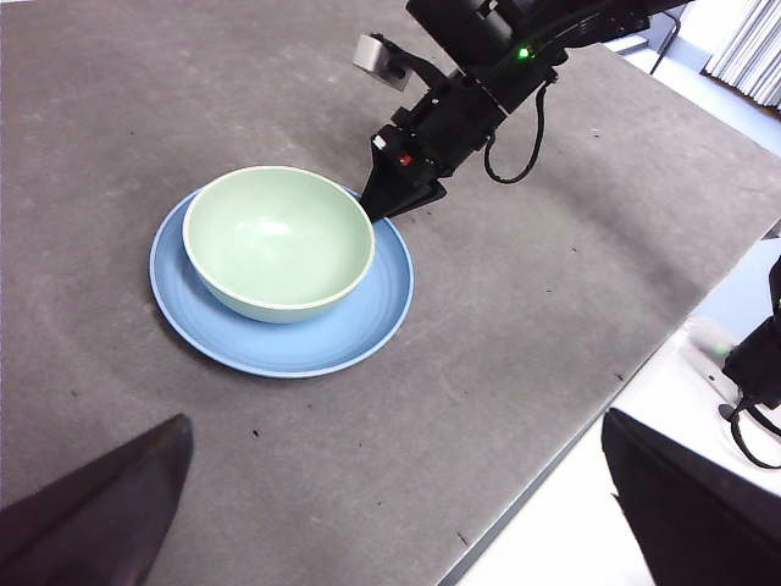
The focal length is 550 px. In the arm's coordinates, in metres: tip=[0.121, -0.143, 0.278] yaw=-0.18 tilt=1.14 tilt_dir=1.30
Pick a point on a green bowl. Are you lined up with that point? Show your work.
Green bowl: at (277, 241)
Spot straight below the gripper: below the picture
Error right in the picture ≈ -0.064 m
Error up in the picture ≈ 0.300 m
Picture right, in the arm's axes = (cos(yaw), sin(yaw)) = (cos(-0.18), sin(-0.18)) = (0.984, -0.179)
Picture up, in the arm's axes = (-sin(yaw), cos(yaw)) = (0.179, 0.984)
Move = error right * picture right + error up * picture up = -0.064 * (0.984, -0.179) + 0.300 * (0.179, 0.984) = (-0.009, 0.307) m
Target = tip + move = (0.121, -0.143) + (-0.009, 0.307) = (0.112, 0.164) m
Distance to move = sqrt((-0.009)^2 + 0.307^2) = 0.307 m
Lined up (within 0.02 m)? 0.307 >= 0.02, so no
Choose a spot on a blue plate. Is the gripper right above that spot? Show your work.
Blue plate: at (366, 325)
Spot straight below the gripper: below the picture
Error right in the picture ≈ 0.018 m
Error up in the picture ≈ 0.234 m
Picture right, in the arm's axes = (cos(yaw), sin(yaw)) = (cos(-0.18), sin(-0.18)) = (0.984, -0.179)
Picture up, in the arm's axes = (-sin(yaw), cos(yaw)) = (0.179, 0.984)
Move = error right * picture right + error up * picture up = 0.018 * (0.984, -0.179) + 0.234 * (0.179, 0.984) = (0.060, 0.227) m
Target = tip + move = (0.121, -0.143) + (0.060, 0.227) = (0.181, 0.084) m
Distance to move = sqrt(0.060^2 + 0.227^2) = 0.235 m
Lined up (within 0.02 m)? 0.235 >= 0.02, so no
